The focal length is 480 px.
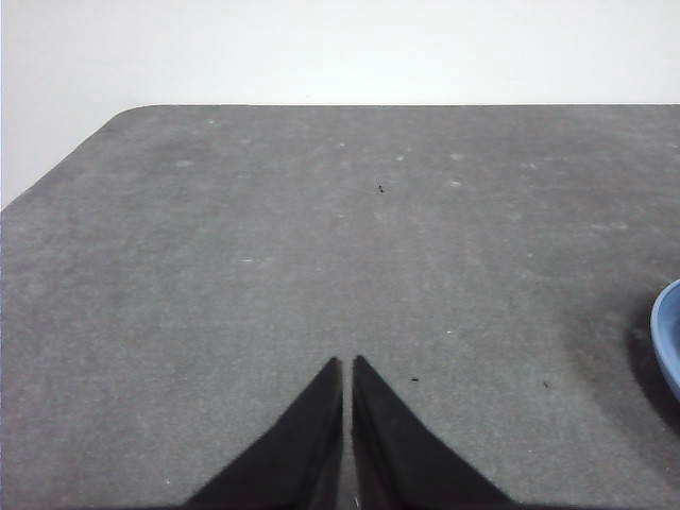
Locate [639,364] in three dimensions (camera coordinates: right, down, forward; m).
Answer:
(0.170, 0.064, 0.282)

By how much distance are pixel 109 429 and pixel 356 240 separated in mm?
223

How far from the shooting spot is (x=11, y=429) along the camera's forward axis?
24.2 cm

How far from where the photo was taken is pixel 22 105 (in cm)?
68.1

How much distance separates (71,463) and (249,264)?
0.577ft

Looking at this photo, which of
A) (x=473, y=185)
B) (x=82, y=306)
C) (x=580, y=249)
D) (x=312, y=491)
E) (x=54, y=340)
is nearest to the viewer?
(x=312, y=491)

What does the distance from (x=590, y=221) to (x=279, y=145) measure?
1.134 feet

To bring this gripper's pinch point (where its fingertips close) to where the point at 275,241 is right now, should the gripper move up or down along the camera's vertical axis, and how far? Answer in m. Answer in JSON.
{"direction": "up", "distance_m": 0.041}

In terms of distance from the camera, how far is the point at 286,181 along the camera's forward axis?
19.38 inches

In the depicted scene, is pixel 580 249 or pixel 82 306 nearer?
pixel 82 306

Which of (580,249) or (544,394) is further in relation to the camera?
(580,249)

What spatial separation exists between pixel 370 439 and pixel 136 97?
0.72 metres

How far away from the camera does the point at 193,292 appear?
336 millimetres

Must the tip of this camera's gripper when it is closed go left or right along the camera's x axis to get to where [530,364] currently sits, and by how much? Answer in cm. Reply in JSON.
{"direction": "right", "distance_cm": 10.5}

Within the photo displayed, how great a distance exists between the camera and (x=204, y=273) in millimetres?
356

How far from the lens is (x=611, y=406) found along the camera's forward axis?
10.14 inches

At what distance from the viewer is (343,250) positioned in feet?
1.26

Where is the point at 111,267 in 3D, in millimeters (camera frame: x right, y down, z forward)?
(-177, 9, 361)

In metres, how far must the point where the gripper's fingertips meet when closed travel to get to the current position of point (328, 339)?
0.18

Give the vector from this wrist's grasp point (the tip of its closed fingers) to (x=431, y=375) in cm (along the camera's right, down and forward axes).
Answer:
(4.7, 3.9, 15.1)

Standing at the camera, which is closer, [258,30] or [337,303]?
[337,303]

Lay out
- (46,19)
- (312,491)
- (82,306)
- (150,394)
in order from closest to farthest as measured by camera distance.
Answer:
(312,491) → (150,394) → (82,306) → (46,19)

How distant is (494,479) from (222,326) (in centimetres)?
17.9

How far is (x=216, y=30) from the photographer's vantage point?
64.9 centimetres

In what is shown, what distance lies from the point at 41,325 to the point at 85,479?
0.13 meters

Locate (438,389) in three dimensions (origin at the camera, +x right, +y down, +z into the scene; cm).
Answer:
(5.0, 7.4, 26.6)

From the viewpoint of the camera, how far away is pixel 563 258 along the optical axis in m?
0.38
